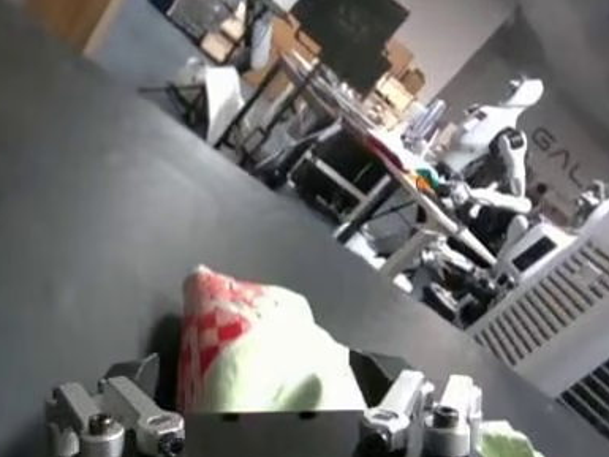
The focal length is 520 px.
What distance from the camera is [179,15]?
5.92m

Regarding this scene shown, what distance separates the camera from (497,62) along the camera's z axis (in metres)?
7.81

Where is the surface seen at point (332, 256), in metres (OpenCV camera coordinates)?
(0.028, 0.031, 0.570)

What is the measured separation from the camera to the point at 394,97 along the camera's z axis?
721.2cm

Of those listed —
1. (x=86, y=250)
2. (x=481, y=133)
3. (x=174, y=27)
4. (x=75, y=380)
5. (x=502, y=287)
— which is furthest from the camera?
(x=174, y=27)

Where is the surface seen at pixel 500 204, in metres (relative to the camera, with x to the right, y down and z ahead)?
(0.991, -0.120, 2.819)

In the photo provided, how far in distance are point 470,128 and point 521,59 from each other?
219.34 inches

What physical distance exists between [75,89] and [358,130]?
181.5 cm

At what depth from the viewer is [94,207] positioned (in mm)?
303

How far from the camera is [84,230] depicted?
0.28m

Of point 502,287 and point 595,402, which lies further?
point 502,287

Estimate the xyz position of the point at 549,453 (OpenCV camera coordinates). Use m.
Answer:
(0.266, 0.247, 0.601)

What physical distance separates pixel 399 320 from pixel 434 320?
116 millimetres

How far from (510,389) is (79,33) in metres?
0.88

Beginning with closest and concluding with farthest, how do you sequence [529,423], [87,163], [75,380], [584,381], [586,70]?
[75,380] < [87,163] < [529,423] < [584,381] < [586,70]

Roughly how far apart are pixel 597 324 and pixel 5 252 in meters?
1.44

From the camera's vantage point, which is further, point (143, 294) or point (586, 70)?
point (586, 70)

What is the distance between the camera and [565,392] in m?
1.38

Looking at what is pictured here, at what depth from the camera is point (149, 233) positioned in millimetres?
328

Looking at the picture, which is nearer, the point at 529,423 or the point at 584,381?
the point at 529,423

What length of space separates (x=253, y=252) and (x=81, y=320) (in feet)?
0.69

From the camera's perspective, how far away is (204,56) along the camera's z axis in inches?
227.68

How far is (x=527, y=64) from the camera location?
776.2 cm
